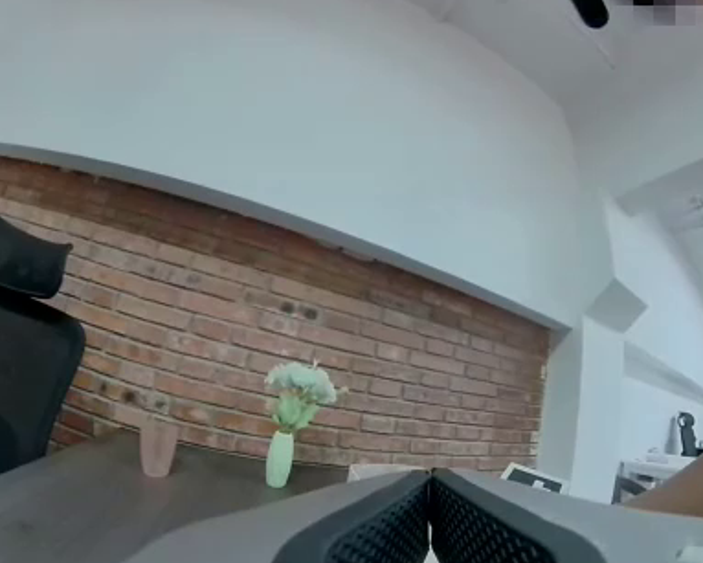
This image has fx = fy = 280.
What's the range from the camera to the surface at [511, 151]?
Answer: 117.2 cm
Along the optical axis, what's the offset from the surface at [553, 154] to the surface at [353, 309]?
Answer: -36.3 cm
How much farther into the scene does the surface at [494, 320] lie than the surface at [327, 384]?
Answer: 37.6 cm
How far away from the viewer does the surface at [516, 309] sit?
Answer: 97.0 cm
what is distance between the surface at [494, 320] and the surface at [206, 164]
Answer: 116.8 cm
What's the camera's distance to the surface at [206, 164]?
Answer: 81.0 cm
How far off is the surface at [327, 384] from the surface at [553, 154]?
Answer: 169.0 cm
